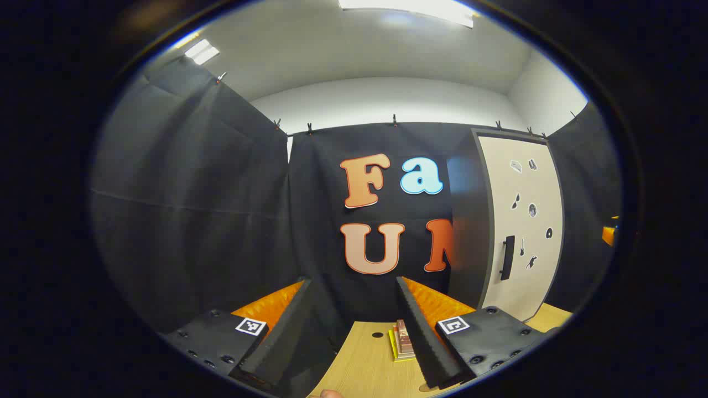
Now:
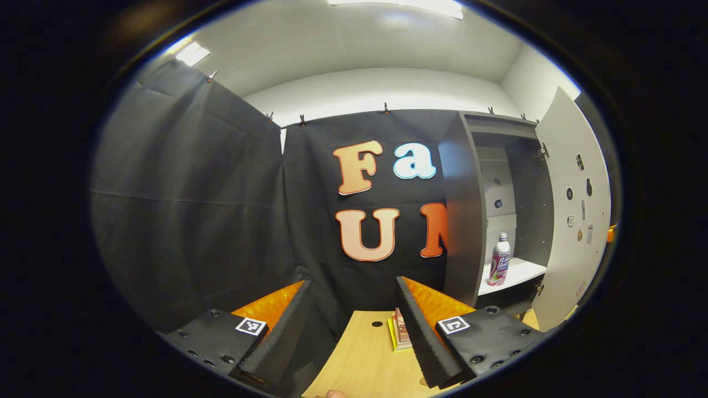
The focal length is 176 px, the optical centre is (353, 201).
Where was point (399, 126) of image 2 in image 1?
[408, 139]
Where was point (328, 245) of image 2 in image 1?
[331, 257]
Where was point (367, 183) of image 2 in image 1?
[373, 197]
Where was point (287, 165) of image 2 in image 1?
[293, 174]
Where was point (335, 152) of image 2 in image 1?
[342, 164]
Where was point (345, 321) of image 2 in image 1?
[345, 331]
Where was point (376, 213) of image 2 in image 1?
[381, 228]
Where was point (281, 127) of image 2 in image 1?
[288, 135]
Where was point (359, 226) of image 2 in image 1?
[363, 240]
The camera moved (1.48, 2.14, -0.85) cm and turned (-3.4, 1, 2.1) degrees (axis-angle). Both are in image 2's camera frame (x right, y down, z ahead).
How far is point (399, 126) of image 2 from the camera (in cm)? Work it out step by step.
Same point in image 1: (408, 139)
Lens distortion: too large to triangulate
Depth by eye ≈ 93.7 cm
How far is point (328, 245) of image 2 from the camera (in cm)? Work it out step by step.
Same point in image 1: (331, 257)
Lens distortion: too large to triangulate
Depth by eye ≈ 97.7 cm
